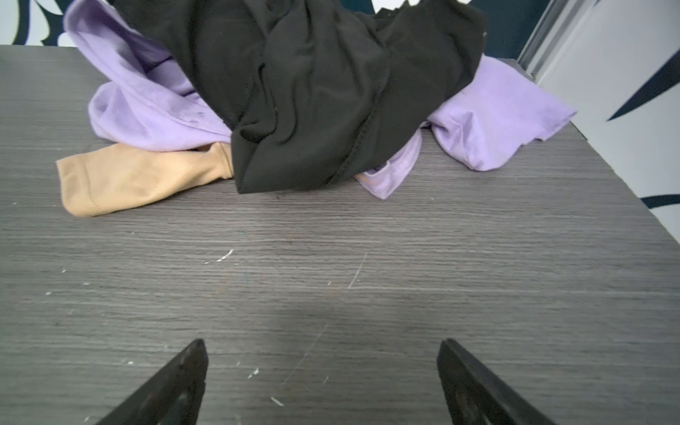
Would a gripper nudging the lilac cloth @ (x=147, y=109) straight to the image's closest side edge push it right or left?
left
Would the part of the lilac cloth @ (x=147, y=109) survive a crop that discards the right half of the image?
yes
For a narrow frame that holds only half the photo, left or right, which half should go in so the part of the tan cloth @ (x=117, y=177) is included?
left
